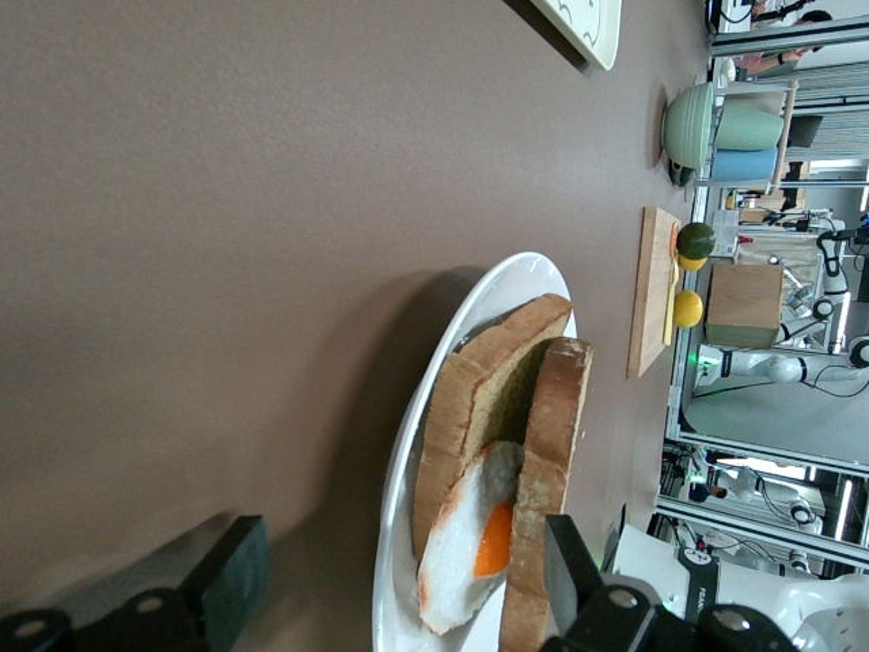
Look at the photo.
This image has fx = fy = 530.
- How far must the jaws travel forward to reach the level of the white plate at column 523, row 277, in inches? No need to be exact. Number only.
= 4
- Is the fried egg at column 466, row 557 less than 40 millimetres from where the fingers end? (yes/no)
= no
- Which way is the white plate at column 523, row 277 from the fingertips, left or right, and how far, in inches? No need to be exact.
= right: 2
